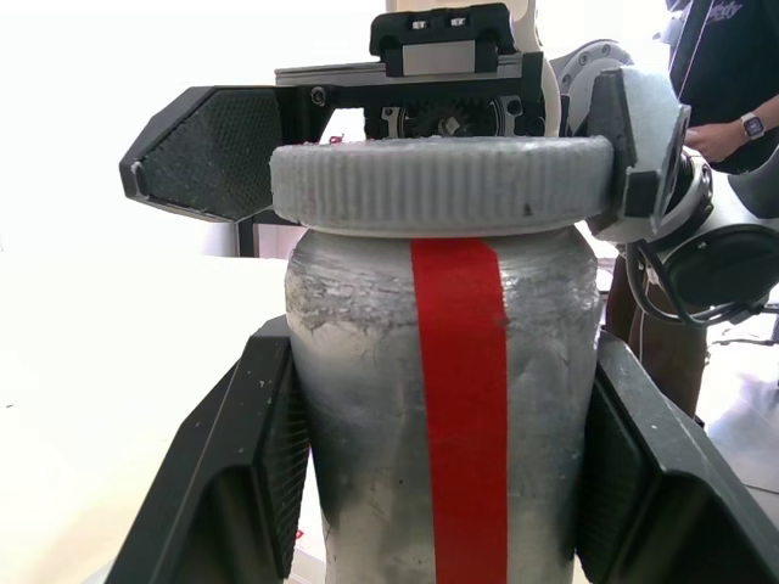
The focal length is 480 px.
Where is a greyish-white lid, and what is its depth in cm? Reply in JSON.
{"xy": [431, 187], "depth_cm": 5.6}
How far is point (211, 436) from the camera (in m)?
0.062
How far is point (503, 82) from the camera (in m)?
0.123
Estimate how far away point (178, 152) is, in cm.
8.2
